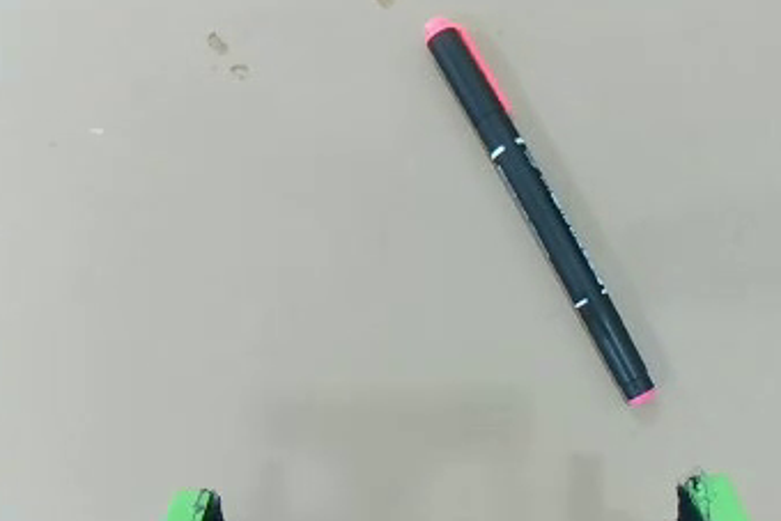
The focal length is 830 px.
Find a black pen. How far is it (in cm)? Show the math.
Position in the image: (540, 207)
Edge pixels: (436, 20), (648, 398)
Span in pixels = sqrt((648 - 436)^2 + (398 - 20)^2) = 433 px
Physical span ≈ 13.6 cm
Distance = focal length * physical span / span in pixels = 830 * 13.6 / 433 = 26.1 cm
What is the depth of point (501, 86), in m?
0.257
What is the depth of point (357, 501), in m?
0.250
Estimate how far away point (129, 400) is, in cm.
26.4
